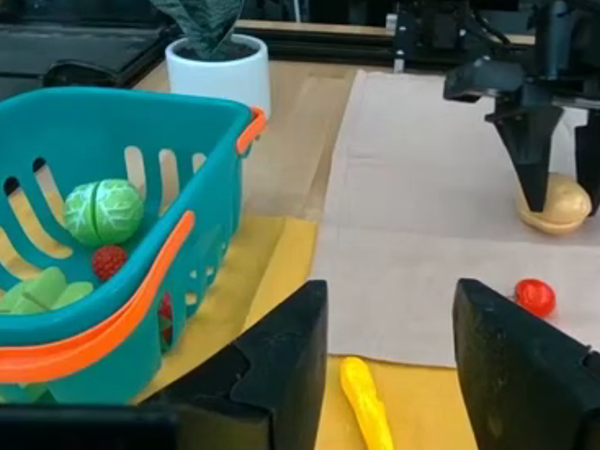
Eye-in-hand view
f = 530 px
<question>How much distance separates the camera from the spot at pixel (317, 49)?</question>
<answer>27.1 in</answer>
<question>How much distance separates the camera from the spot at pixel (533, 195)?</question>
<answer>14.5 in</answer>
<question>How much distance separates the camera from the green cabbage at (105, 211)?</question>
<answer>14.2 in</answer>
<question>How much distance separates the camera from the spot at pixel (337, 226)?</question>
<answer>15.6 in</answer>
